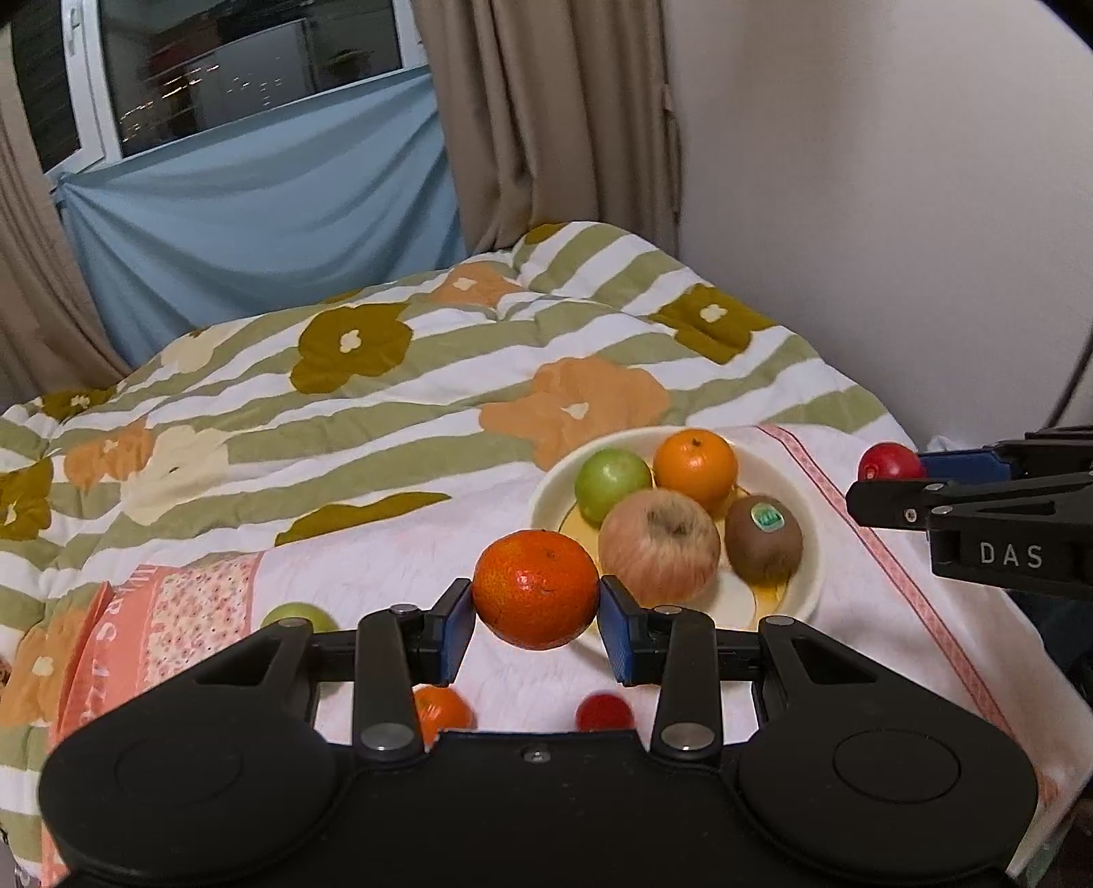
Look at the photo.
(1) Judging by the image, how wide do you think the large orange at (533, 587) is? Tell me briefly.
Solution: Around 4 cm across.
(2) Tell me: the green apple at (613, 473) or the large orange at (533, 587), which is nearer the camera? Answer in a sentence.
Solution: The large orange is closest.
